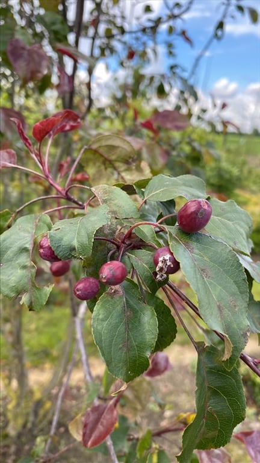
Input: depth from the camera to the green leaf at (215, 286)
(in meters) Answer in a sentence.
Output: That's 0.190 m.
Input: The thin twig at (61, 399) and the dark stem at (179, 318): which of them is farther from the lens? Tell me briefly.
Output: The thin twig, by depth.
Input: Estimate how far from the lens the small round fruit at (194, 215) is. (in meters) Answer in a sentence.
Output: It's roughly 0.196 m from the lens.
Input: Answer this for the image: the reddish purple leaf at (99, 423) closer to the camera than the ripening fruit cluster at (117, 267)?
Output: no
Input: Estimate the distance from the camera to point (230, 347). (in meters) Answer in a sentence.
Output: It's 0.182 m away.
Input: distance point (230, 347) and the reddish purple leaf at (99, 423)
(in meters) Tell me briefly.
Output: approx 0.149 m
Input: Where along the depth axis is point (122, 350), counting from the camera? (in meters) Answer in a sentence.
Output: The depth is 0.197 m.
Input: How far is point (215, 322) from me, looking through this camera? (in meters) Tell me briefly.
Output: Depth: 0.181 m.
